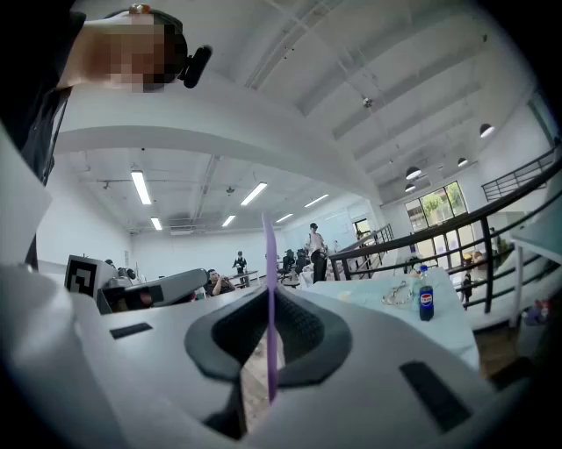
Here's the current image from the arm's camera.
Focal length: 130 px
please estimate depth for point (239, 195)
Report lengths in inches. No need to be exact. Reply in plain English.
Relative to the camera, point (239, 195) sits at a depth of 189 inches.
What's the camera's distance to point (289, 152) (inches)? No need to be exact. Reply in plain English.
Point (289, 152) lies at roughly 55 inches from the camera.
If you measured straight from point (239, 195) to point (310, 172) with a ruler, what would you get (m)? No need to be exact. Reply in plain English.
Between point (239, 195) and point (310, 172), the distance is 3.58 metres.
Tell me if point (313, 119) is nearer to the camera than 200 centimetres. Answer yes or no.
no
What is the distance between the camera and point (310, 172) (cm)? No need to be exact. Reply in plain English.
Along the camera's viewing axis, point (310, 172) is 178 centimetres out.
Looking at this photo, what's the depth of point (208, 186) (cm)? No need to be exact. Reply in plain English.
Along the camera's viewing axis, point (208, 186) is 344 centimetres out.
